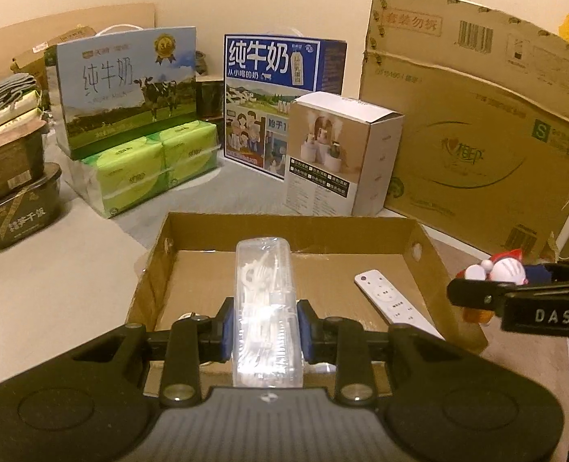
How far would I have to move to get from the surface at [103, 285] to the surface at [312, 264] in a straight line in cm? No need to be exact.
27 cm

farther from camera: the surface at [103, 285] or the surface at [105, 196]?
The surface at [105, 196]

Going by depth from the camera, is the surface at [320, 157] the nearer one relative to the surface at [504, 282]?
No

